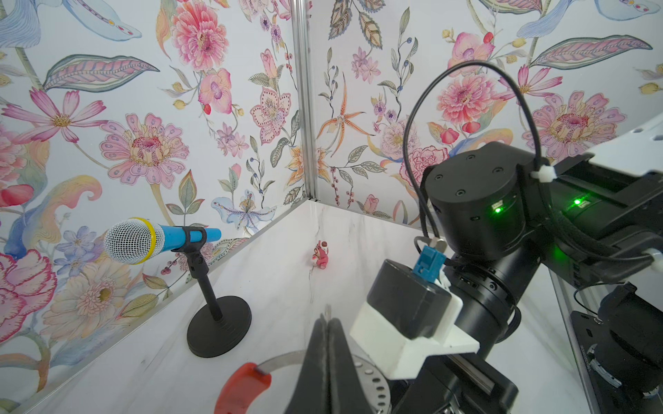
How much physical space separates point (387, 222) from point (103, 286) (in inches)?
27.00

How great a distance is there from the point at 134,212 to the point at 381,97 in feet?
2.18

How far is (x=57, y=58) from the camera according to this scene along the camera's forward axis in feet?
1.13

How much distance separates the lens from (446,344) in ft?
0.43

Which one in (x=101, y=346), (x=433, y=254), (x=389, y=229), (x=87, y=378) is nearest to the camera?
(x=433, y=254)

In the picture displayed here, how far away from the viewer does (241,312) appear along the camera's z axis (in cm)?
46.3

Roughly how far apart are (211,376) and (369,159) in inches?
25.80

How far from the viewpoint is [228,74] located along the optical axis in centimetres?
57.6

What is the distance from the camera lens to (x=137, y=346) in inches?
16.76

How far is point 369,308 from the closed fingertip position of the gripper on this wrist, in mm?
40

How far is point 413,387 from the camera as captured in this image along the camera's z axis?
0.16 meters

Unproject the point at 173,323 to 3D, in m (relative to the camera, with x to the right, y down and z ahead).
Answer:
(-0.306, 0.228, 0.463)

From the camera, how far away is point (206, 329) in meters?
0.43

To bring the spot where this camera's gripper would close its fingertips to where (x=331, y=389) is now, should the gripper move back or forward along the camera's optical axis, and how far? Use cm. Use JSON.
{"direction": "back", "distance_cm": 3.1}

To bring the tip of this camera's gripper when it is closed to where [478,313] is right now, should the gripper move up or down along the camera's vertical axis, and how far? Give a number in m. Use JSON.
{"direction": "down", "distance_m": 0.029}

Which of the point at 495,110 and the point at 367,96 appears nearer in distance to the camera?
the point at 495,110

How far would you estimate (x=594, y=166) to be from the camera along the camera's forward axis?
202 mm

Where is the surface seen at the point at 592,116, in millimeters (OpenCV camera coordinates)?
(547, -164, 479)

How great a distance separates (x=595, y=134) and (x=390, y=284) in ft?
2.18

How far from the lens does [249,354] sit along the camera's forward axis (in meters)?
0.40

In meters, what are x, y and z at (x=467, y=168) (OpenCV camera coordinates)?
(0.110, -0.024, 0.182)

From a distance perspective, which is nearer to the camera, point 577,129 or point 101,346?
point 101,346

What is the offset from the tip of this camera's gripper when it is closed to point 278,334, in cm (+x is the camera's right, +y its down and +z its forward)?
(-9.1, 18.2, 33.9)

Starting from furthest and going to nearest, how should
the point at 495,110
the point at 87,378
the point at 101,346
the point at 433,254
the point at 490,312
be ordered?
1. the point at 495,110
2. the point at 101,346
3. the point at 87,378
4. the point at 490,312
5. the point at 433,254

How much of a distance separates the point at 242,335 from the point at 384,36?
0.74 metres

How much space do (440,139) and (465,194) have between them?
551 mm

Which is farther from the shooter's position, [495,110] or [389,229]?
[389,229]
